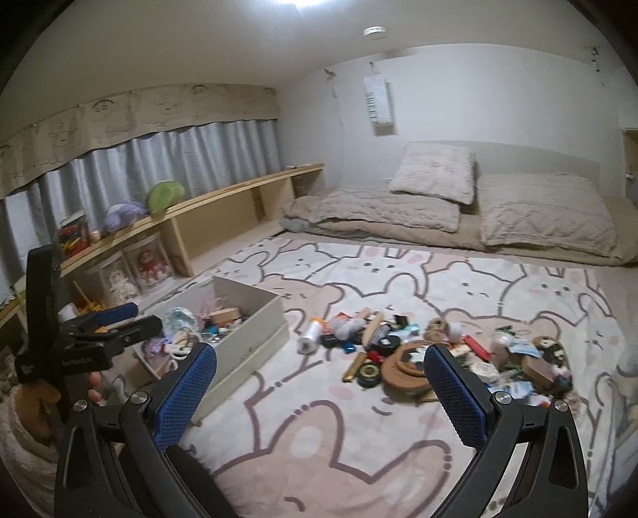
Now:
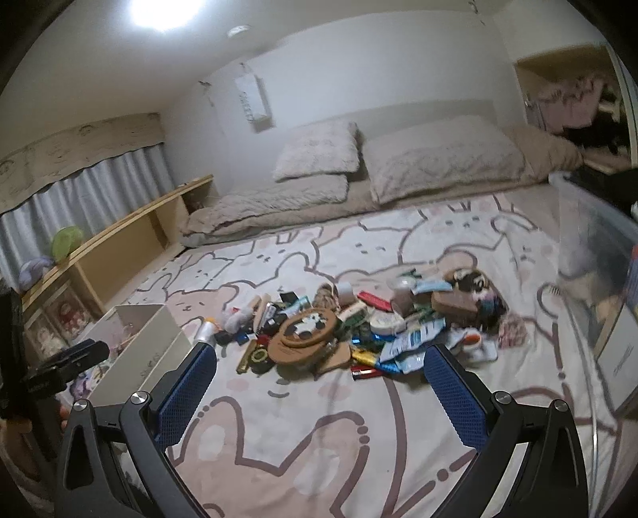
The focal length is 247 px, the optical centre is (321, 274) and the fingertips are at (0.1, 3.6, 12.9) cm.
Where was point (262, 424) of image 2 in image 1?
[362, 436]
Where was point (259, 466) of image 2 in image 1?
[352, 472]
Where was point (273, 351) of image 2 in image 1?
[387, 372]
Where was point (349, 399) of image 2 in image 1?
[442, 430]
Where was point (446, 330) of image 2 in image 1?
[530, 394]
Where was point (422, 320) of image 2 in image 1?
[512, 378]
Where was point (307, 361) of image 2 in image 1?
[416, 389]
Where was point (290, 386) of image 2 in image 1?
[393, 406]
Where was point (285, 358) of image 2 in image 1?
[398, 382]
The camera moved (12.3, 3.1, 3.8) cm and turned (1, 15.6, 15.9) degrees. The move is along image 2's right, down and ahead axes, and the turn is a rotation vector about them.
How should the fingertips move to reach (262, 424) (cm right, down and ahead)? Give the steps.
Match in image 1: (362, 436)
Lens distortion: too large to triangulate
Estimated depth ≈ 28.3 cm
Right of the camera ≈ -8.0 cm
Down from the camera ≈ 20.4 cm
From the fingertips = (right, down, depth) − fingertips = (-8.0, 20.4, 28.3) − (0.1, 3.6, 12.9) = (-8.1, 16.8, 15.4) cm
Between the fingers? no
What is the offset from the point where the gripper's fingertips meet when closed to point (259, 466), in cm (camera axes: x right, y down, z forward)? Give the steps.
Match in image 1: (352, 472)
Lens distortion: too large to triangulate
Estimated depth ≈ 22.4 cm
Right of the camera ≈ -7.5 cm
Down from the camera ≈ 23.3 cm
From the fingertips = (right, down, depth) − fingertips = (-7.5, 23.3, 22.4) − (0.1, 3.6, 12.9) = (-7.6, 19.7, 9.5) cm
Between the fingers? no
